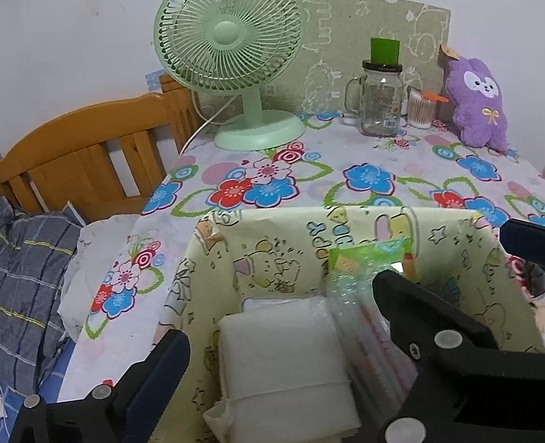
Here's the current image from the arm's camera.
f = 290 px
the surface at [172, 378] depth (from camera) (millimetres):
89
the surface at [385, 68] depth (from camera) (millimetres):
409
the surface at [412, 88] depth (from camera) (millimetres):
516
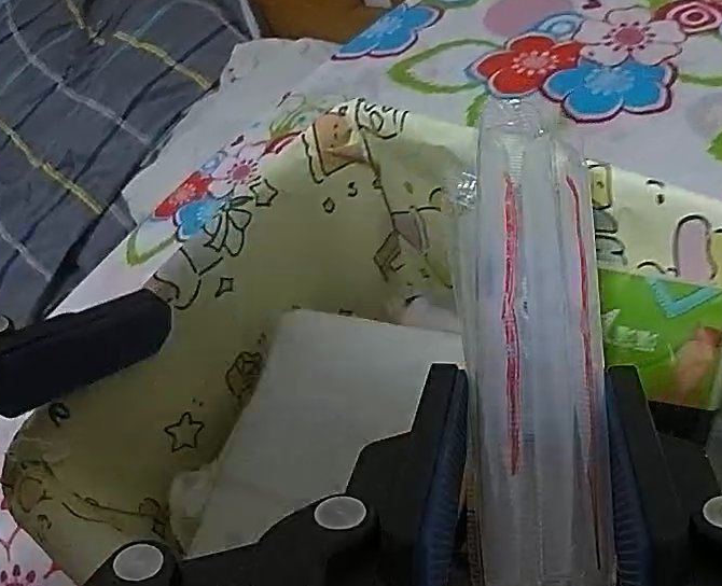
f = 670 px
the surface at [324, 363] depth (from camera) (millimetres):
184
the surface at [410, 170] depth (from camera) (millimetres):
208
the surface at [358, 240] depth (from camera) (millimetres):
227
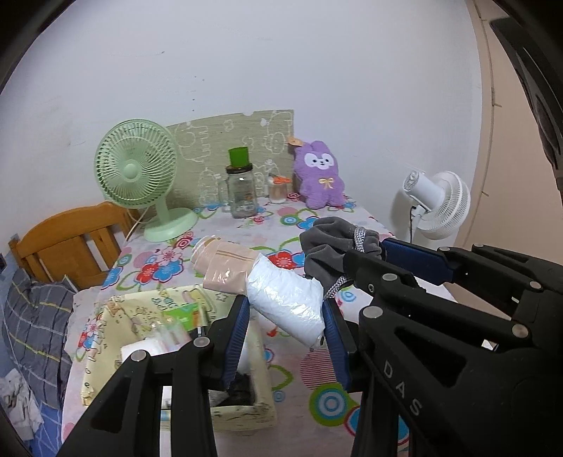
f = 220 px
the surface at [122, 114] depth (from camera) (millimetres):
435
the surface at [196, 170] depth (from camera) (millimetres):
616
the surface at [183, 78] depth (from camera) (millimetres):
440
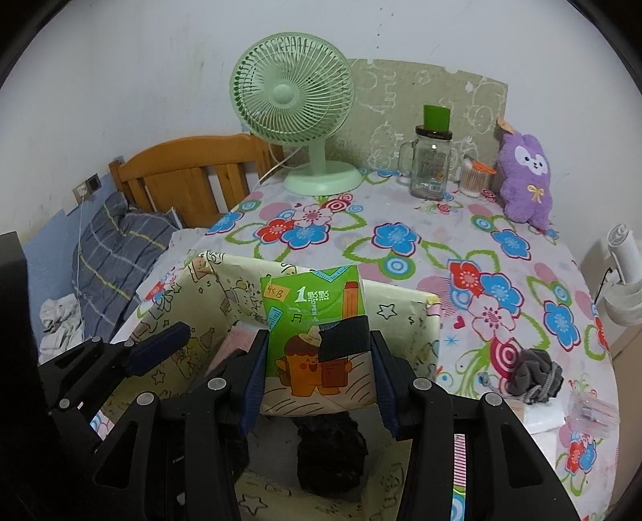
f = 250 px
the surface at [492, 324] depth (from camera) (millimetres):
231
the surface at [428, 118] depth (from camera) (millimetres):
348
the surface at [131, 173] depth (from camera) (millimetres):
808
